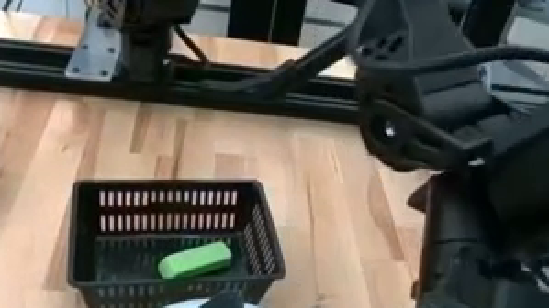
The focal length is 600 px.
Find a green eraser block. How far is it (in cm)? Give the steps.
Pixel: (204, 259)
Endpoints: (160, 271), (230, 252)
Size in pixels = √((230 − 160)² + (271 − 252)²) = 73 px
Actual size ≈ 5.8 cm
Distance from the camera = focal length × actual size ÷ size in pixels = 600 × 5.8 ÷ 73 = 47.7 cm
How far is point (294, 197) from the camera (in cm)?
59.0
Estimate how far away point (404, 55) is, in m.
0.338
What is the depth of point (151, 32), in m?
0.635
